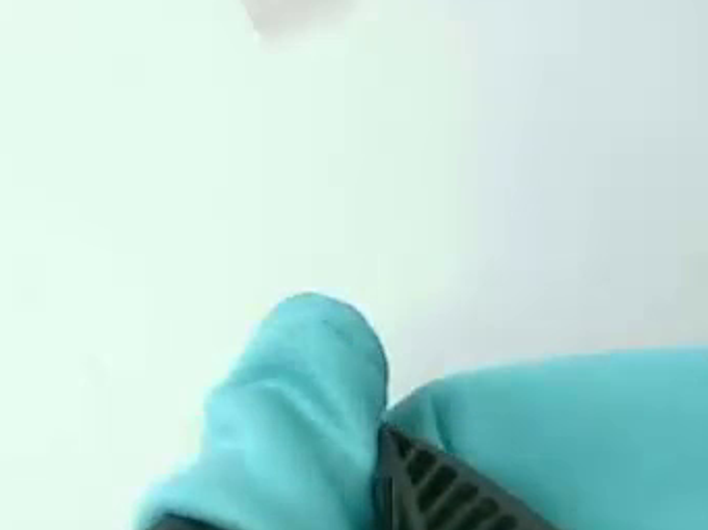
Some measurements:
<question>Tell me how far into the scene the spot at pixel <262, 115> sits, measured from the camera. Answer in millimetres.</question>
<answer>483 millimeters</answer>
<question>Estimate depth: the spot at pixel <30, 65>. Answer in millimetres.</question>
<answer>446 millimeters</answer>
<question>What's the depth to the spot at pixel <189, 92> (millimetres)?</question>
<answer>470 millimeters</answer>
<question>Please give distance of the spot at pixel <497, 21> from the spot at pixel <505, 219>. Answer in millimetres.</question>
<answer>110 millimeters</answer>
